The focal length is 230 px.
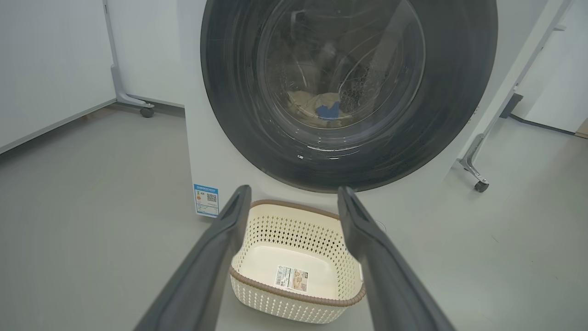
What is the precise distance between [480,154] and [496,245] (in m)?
0.936

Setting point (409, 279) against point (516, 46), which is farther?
point (516, 46)

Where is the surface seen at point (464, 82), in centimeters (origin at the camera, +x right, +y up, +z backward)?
(27.3, 12.5, -35.1)

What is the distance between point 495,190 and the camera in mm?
1103

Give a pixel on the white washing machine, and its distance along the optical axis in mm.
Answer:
[216, 151], 524 mm

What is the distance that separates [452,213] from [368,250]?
3.390ft

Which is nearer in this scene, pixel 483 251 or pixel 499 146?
pixel 483 251

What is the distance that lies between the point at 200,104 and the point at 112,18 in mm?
950

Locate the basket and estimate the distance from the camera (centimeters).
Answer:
(262, 285), 39.9 centimeters

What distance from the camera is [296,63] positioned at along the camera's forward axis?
17.75 inches

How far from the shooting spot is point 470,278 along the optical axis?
2.076ft

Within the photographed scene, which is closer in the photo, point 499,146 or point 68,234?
point 68,234

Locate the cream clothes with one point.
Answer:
(305,98)

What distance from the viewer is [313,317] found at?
0.428 metres

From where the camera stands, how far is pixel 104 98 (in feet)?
3.517

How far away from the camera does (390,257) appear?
0.067 metres

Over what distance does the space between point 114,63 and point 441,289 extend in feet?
5.197

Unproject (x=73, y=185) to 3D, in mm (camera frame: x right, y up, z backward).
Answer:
(-719, -81, -705)

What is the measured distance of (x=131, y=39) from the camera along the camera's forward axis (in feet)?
3.293

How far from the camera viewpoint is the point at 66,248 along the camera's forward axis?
1.731 ft
